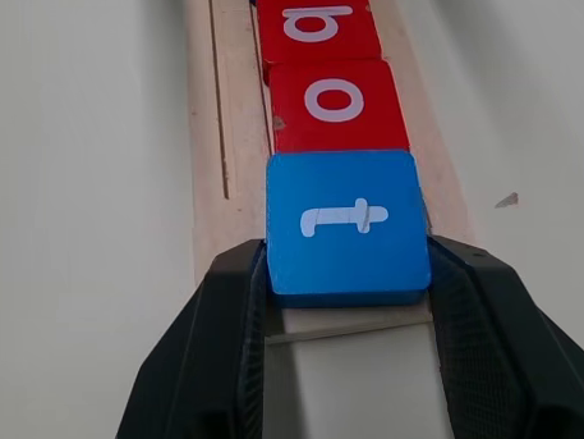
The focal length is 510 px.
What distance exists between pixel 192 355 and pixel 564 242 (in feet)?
0.315

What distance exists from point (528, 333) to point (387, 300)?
0.030 metres

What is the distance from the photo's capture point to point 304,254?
0.091 m

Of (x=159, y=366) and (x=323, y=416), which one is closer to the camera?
(x=159, y=366)

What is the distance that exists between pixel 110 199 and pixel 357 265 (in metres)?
0.068

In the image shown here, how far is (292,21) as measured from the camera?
13.0 centimetres

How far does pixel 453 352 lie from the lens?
8.4cm

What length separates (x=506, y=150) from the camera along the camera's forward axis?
133mm

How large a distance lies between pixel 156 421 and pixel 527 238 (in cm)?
9.6

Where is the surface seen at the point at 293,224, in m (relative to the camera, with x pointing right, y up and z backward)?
(0.000, -0.001, -0.094)

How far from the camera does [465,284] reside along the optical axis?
7.7 centimetres

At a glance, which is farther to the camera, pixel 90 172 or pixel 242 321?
pixel 90 172

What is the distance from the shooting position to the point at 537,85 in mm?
145

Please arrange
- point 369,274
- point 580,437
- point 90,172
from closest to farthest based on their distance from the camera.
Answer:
point 580,437, point 369,274, point 90,172

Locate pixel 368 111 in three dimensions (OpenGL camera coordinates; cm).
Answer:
(1.8, 2.5, -11.6)

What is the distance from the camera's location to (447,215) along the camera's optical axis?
4.56 inches

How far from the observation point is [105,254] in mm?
119

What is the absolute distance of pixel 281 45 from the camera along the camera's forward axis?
126 mm

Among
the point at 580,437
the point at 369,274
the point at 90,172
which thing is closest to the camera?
the point at 580,437

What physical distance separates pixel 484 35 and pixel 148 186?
111 millimetres

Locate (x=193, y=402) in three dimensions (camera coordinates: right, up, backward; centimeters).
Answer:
(-1.2, -2.2, -6.1)

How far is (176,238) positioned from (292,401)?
0.151ft

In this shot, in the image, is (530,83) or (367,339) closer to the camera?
(367,339)
